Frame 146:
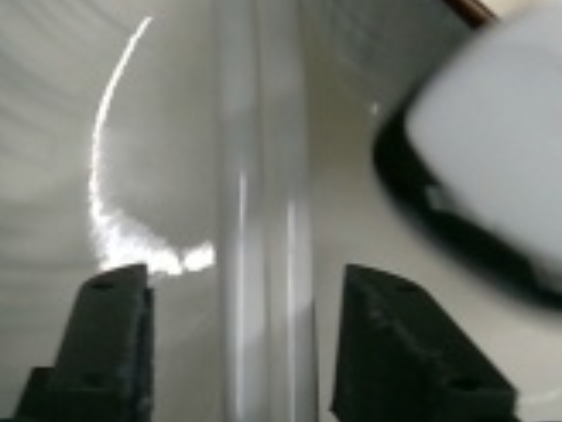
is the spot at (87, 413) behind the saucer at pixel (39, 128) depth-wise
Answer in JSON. {"answer": false}
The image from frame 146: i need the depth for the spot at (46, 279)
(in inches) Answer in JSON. {"answer_in": 4.7}
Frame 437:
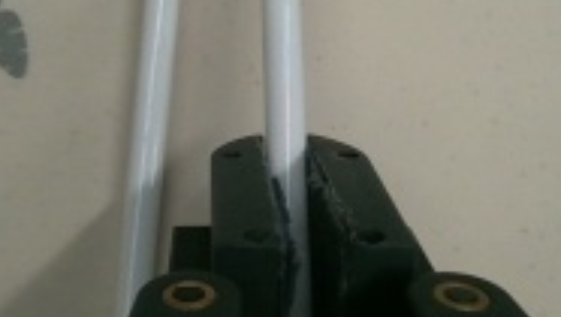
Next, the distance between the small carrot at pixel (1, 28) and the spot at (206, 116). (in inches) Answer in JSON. {"answer_in": 1.7}
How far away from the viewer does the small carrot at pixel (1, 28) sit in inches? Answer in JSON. {"answer_in": 4.9}
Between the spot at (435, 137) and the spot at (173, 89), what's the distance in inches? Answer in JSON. {"answer_in": 2.1}
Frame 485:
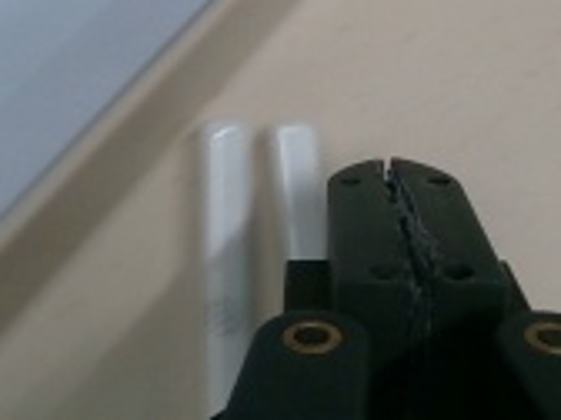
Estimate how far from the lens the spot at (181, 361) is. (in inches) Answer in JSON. {"answer_in": 4.4}
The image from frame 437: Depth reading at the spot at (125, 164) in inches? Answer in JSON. {"answer_in": 4.7}
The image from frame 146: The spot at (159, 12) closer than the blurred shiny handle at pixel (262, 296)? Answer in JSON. {"answer": false}
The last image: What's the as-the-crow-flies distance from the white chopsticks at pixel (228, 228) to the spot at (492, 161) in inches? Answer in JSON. {"answer_in": 1.9}
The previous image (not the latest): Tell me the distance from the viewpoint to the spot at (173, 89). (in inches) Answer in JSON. {"answer_in": 5.0}
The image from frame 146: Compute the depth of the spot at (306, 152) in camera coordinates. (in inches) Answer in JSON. {"answer_in": 5.3}
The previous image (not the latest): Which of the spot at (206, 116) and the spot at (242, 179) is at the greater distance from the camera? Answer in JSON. {"answer": "spot at (206, 116)"}
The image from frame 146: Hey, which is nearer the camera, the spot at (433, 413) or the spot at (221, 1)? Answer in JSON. {"answer": "spot at (433, 413)"}
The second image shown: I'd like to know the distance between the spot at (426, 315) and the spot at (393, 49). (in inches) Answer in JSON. {"answer_in": 3.2}
